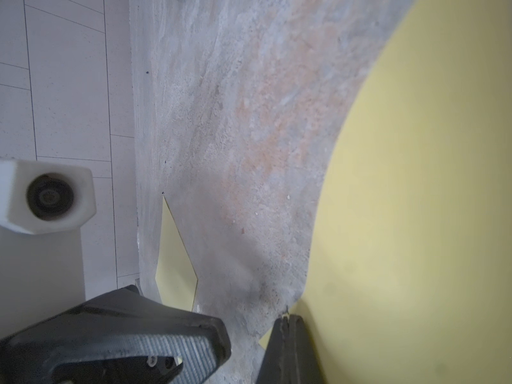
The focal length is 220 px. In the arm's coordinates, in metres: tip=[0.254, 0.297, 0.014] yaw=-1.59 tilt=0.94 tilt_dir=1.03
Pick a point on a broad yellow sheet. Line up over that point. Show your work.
Broad yellow sheet: at (176, 276)
Spot straight below the gripper: (298, 321)
Gap right in the image ≈ -0.209 m
Gap up in the image ≈ -0.041 m (measured parallel to the ground, though from here the point appears above the landing spot)
Image right, in the arm's axes = (cos(yaw), sin(yaw)) = (cos(-1.59), sin(-1.59)) = (-0.019, -1.000)
Image up, in the arm's axes = (-sin(yaw), cos(yaw)) = (1.000, -0.019)
Move = gap right * image right + gap up * image up = -0.209 * (-0.019, -1.000) + (-0.041) * (1.000, -0.019) = (-0.037, 0.210) m
New position = tip + move = (0.254, 0.297) + (-0.037, 0.210) = (0.217, 0.507) m
Length of the move = sqrt((-0.037)^2 + 0.210^2) = 0.213 m
Already lined up (within 0.02 m)? 0.213 >= 0.02, so no
